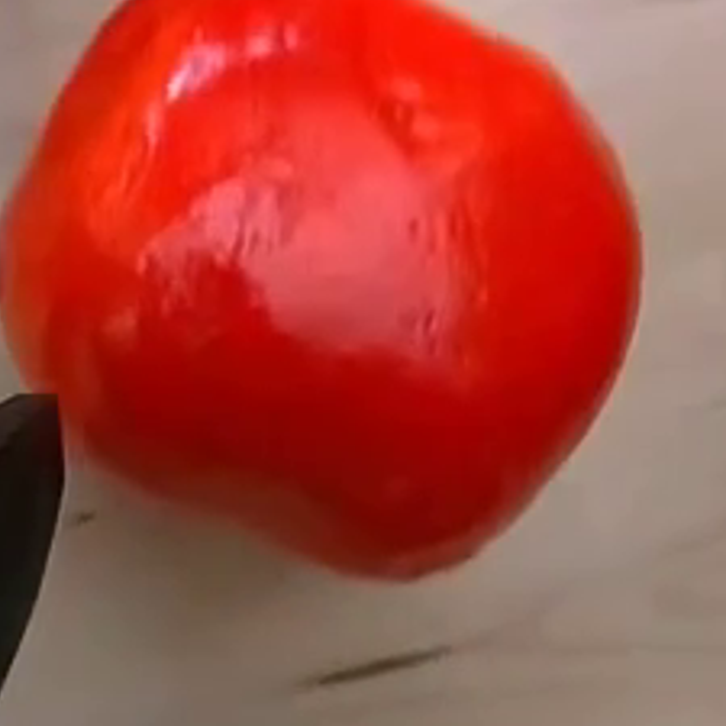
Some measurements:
Width of the big red tomato seen at (324, 269) please.
(A) 74 millimeters
(B) 39 millimeters
Answer: A
What distance separates the big red tomato seen at (324, 269) from the camera?
(A) 111 millimeters
(B) 198 millimeters
Answer: A
